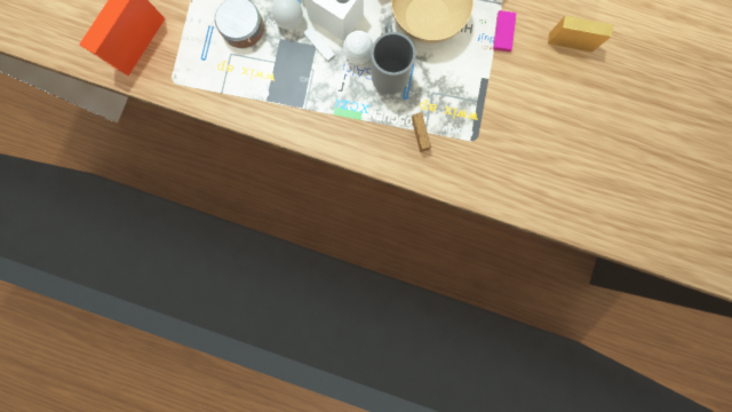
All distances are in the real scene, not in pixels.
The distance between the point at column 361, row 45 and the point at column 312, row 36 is 0.12 m.
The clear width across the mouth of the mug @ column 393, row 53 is 0.07 m.
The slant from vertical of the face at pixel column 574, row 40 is 0°.
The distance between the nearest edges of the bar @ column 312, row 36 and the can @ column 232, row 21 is 0.08 m.
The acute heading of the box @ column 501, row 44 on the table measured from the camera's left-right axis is 82°.
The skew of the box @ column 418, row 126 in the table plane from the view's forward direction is 14°.
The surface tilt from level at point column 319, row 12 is 89°.
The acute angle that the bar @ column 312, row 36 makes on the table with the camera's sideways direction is 50°.
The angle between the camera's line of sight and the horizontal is 86°.
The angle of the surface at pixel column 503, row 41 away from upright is 89°.
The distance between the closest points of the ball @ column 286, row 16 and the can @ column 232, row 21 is 0.02 m.
